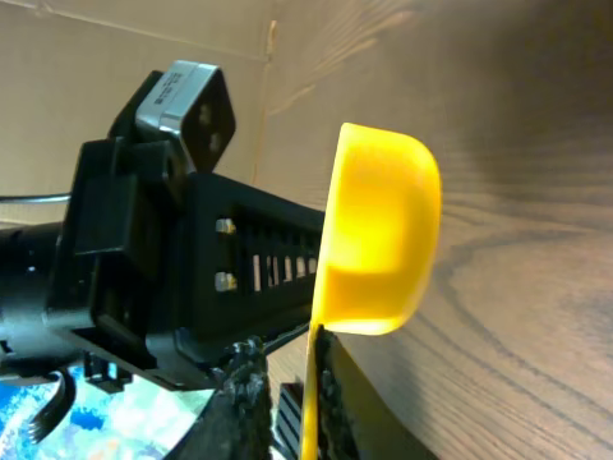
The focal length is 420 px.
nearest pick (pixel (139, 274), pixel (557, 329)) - Pixel (139, 274).
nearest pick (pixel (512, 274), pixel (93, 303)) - Pixel (93, 303).
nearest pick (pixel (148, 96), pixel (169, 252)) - Pixel (169, 252).
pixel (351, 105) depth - 46.3 cm.
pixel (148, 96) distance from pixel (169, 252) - 7.5 cm.
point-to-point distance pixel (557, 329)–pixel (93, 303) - 20.9 cm.
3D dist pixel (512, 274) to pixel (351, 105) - 28.4 cm.
